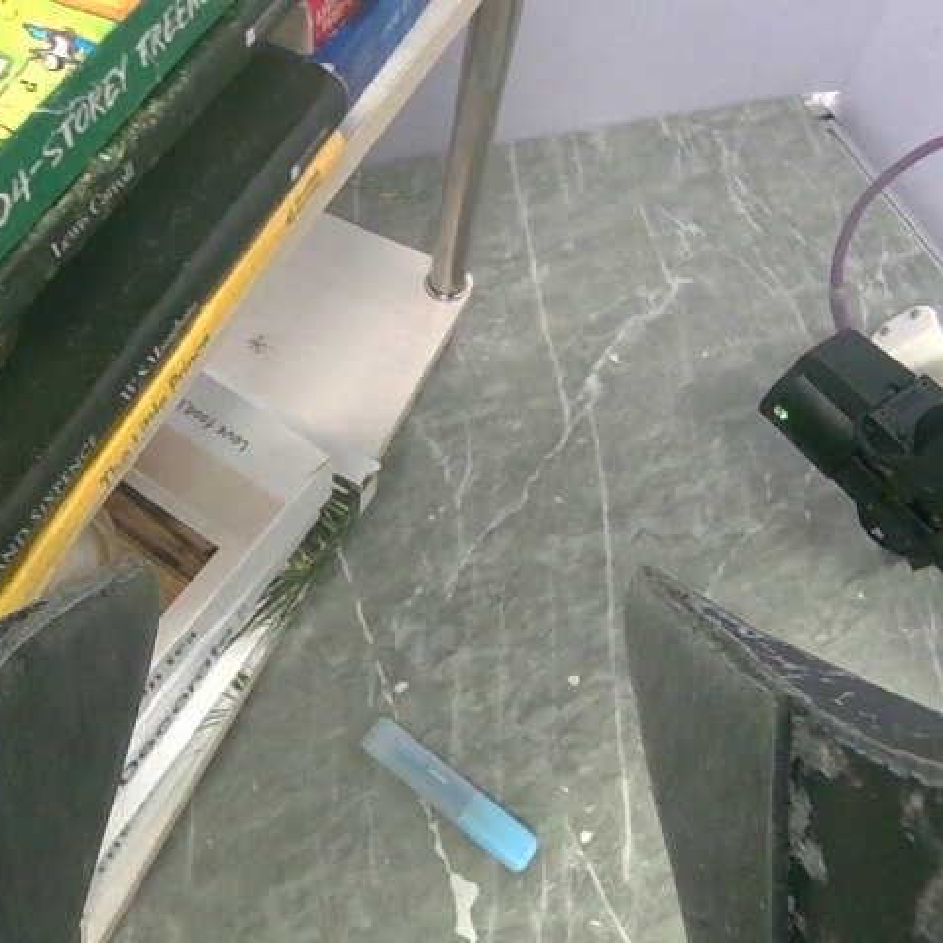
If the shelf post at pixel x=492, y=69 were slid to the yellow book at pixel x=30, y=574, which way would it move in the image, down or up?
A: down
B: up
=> A
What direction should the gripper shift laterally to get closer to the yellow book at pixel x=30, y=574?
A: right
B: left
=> B
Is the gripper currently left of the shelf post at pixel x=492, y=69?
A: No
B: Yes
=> B
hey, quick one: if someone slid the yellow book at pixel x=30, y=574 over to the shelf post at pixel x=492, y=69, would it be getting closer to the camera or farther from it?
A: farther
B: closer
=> A
